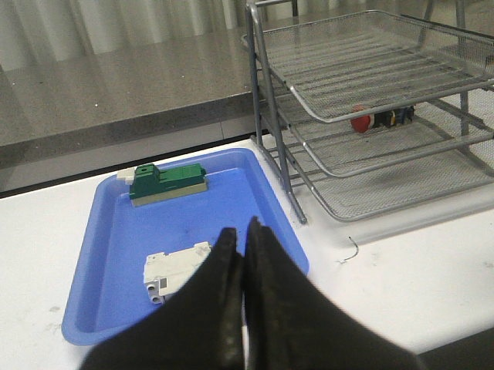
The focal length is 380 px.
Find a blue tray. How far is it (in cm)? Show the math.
Pixel: (109, 301)
Opposite edges: (75, 269), (277, 202)
Span in pixels = sqrt((277 - 75)^2 + (269 - 202)^2) = 213 px
Actual span ≈ 26.0 cm
Depth = focal length * actual span / span in pixels = 380 * 26.0 / 213 = 46.4 cm
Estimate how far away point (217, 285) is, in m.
0.08
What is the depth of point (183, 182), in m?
0.59
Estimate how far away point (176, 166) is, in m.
0.63
